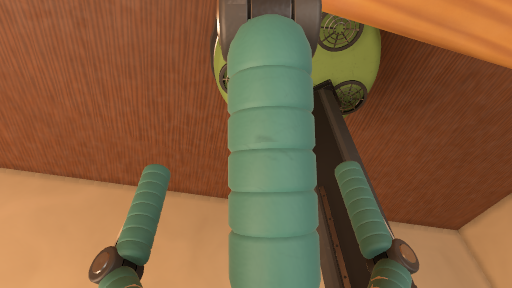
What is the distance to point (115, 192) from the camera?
5.058ft

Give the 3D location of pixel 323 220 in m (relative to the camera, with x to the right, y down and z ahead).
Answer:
(0.145, 0.165, 0.608)

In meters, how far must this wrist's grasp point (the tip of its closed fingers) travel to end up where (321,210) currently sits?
0.54

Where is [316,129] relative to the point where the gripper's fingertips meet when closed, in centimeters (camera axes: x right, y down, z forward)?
(17.2, -3.3, 66.8)

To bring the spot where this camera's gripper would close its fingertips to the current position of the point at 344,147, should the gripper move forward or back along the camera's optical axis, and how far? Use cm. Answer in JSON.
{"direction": "forward", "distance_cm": 57.7}

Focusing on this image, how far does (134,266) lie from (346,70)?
0.89 meters

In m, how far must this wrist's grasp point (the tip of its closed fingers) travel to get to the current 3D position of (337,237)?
0.50

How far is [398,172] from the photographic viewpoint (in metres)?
1.61

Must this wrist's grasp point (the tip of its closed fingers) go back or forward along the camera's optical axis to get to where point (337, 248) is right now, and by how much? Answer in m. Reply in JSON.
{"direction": "forward", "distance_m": 0.419}

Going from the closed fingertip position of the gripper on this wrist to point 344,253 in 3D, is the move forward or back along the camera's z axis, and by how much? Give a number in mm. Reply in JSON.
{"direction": "forward", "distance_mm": 411}

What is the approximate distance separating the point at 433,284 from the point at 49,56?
226.8 centimetres

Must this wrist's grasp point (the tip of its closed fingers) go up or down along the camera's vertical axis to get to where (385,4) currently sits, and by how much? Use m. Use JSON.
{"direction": "up", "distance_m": 0.139}

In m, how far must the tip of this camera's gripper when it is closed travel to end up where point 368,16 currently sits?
0.25

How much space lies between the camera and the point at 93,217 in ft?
4.63

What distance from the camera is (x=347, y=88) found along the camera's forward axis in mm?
931

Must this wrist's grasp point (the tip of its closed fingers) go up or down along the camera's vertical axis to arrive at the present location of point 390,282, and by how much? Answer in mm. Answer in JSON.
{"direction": "down", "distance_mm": 57}

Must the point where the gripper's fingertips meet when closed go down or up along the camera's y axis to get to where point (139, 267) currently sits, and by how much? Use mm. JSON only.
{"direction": "down", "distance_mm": 59}

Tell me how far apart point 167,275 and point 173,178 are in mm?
495

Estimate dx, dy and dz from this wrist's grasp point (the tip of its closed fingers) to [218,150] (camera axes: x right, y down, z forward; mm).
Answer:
(-190, 41, 1305)

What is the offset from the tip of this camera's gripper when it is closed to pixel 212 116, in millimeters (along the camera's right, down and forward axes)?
(-197, -117, 1157)
